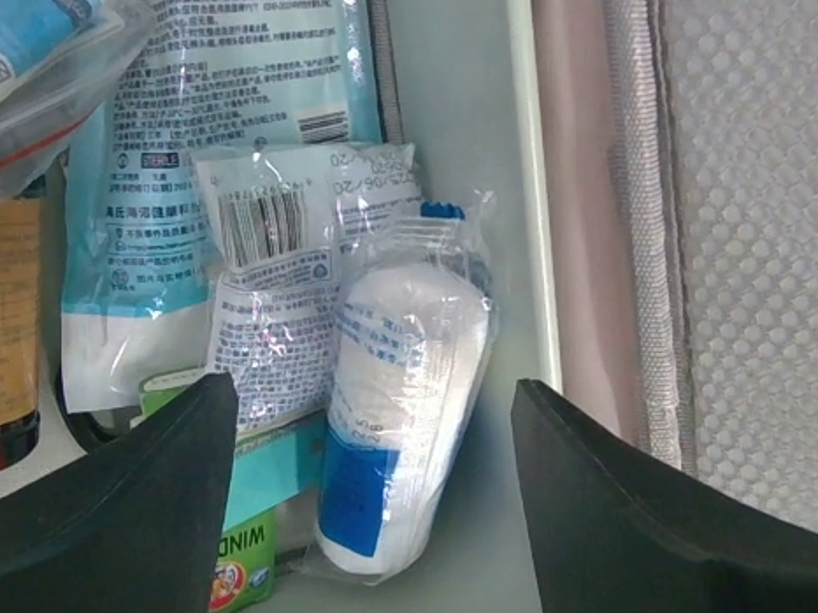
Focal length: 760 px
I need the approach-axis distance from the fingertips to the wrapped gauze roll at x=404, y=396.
1.6 centimeters
